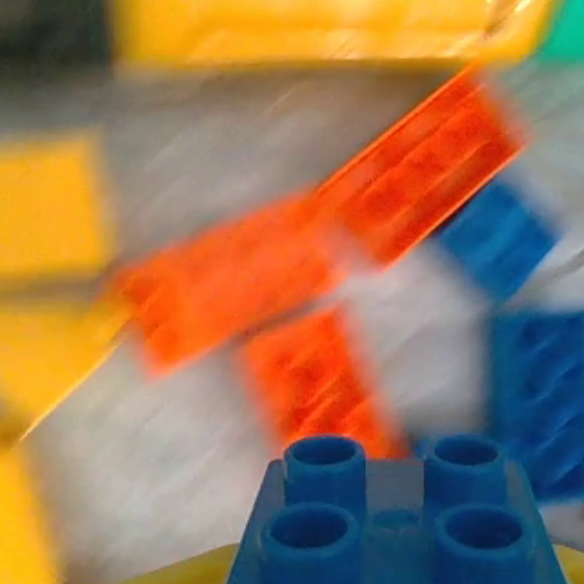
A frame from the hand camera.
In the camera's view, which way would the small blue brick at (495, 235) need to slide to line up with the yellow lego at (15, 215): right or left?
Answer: left
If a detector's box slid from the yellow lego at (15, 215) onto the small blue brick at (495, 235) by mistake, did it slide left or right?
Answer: right
